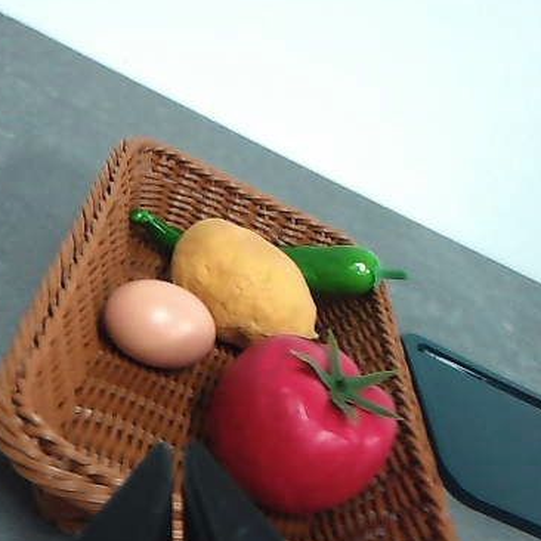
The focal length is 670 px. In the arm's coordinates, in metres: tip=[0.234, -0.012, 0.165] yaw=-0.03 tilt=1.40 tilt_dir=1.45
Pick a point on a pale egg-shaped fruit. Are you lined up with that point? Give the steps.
Pale egg-shaped fruit: pixel (157, 324)
Where the gripper would land if lowered vertically: below the image
Gap right in the image ≈ 0.030 m
Gap up in the image ≈ 0.183 m
Image right, in the arm's axes = (cos(yaw), sin(yaw)) = (cos(-0.03), sin(-0.03)) = (1.000, -0.030)
Image up, in the arm's axes = (-sin(yaw), cos(yaw)) = (0.030, 1.000)
Move = gap right · image right + gap up · image up = 0.030 · (1.000, -0.030) + 0.183 · (0.030, 1.000) = (0.035, 0.182) m
Target = tip + move = (0.234, -0.012) + (0.035, 0.182) = (0.269, 0.170) m
Length of the move = √(0.035² + 0.182²) = 0.185 m
Lined up (within 0.02 m)? 0.185 ≥ 0.02, so no
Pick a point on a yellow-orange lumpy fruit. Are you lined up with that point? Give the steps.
Yellow-orange lumpy fruit: pixel (244, 278)
Where the gripper would land if lowered vertically: below the image
Gap right in the image ≈ 0.070 m
Gap up in the image ≈ 0.224 m
Image right, in the arm's axes = (cos(yaw), sin(yaw)) = (cos(-0.03), sin(-0.03)) = (1.000, -0.030)
Image up, in the arm's axes = (-sin(yaw), cos(yaw)) = (0.030, 1.000)
Move = gap right · image right + gap up · image up = 0.070 · (1.000, -0.030) + 0.224 · (0.030, 1.000) = (0.077, 0.222) m
Target = tip + move = (0.234, -0.012) + (0.077, 0.222) = (0.311, 0.210) m
Length of the move = √(0.077² + 0.222²) = 0.235 m
Lined up (within 0.02 m)? 0.235 ≥ 0.02, so no
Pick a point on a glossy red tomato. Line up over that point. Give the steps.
Glossy red tomato: pixel (300, 422)
Where the gripper would land if lowered vertically: below the image
Gap right in the image ≈ 0.086 m
Gap up in the image ≈ 0.118 m
Image right, in the arm's axes = (cos(yaw), sin(yaw)) = (cos(-0.03), sin(-0.03)) = (1.000, -0.030)
Image up, in the arm's axes = (-sin(yaw), cos(yaw)) = (0.030, 1.000)
Move = gap right · image right + gap up · image up = 0.086 · (1.000, -0.030) + 0.118 · (0.030, 1.000) = (0.090, 0.115) m
Target = tip + move = (0.234, -0.012) + (0.090, 0.115) = (0.324, 0.103) m
Length of the move = √(0.090² + 0.115²) = 0.146 m
Already lined up (within 0.02 m)? 0.146 ≥ 0.02, so no
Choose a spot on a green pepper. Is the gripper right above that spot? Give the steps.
Green pepper: pixel (330, 263)
Where the gripper would land if lowered vertically: below the image
Gap right in the image ≈ 0.134 m
Gap up in the image ≈ 0.280 m
Image right, in the arm's axes = (cos(yaw), sin(yaw)) = (cos(-0.03), sin(-0.03)) = (1.000, -0.030)
Image up, in the arm's axes = (-sin(yaw), cos(yaw)) = (0.030, 1.000)
Move = gap right · image right + gap up · image up = 0.134 · (1.000, -0.030) + 0.280 · (0.030, 1.000) = (0.142, 0.276) m
Target = tip + move = (0.234, -0.012) + (0.142, 0.276) = (0.376, 0.264) m
Length of the move = √(0.142² + 0.276²) = 0.310 m
Lined up (within 0.02 m)? 0.310 ≥ 0.02, so no
